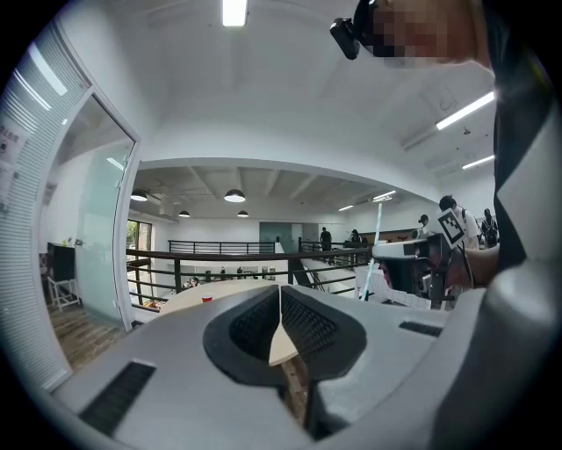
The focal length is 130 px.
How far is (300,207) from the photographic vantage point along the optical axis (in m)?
7.294

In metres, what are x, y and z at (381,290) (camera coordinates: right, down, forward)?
(1.094, 0.741, 1.139)

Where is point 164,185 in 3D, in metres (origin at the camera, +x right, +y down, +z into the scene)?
(-4.080, -1.315, 3.676)

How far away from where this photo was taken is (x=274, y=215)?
6886mm

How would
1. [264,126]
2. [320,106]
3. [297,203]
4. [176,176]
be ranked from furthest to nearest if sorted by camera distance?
[297,203] → [176,176] → [320,106] → [264,126]

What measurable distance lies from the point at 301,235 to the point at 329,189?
302.4cm

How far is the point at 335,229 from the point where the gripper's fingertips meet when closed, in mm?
8380

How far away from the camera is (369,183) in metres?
2.086

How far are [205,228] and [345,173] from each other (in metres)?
6.362

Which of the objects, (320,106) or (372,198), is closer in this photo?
(320,106)

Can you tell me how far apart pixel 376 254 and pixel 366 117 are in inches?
129.03

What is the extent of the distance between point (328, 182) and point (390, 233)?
389.9cm

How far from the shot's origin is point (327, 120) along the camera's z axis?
1.832 meters

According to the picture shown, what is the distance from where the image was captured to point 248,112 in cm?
153.5

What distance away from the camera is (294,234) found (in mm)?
7278

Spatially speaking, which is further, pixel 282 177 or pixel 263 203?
pixel 263 203

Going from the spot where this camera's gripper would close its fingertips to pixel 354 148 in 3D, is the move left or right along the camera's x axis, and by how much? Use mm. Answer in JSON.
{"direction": "right", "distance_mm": 1235}

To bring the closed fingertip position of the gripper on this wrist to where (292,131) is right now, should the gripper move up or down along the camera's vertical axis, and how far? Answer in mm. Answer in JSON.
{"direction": "up", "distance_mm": 1342}

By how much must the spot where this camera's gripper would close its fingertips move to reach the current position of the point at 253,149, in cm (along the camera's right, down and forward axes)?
(-34.4, -94.3, 137.5)

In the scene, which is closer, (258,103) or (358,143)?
(258,103)

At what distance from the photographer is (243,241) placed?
21.186 ft

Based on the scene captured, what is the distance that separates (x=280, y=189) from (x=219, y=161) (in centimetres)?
465.4

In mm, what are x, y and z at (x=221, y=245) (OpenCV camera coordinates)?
(-2924, 1155, 6177)

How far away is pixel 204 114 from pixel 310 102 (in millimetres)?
1736

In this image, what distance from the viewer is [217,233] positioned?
614.8 centimetres

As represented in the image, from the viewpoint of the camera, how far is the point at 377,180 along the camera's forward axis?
194.9 cm

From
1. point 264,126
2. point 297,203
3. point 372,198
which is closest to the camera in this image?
point 264,126
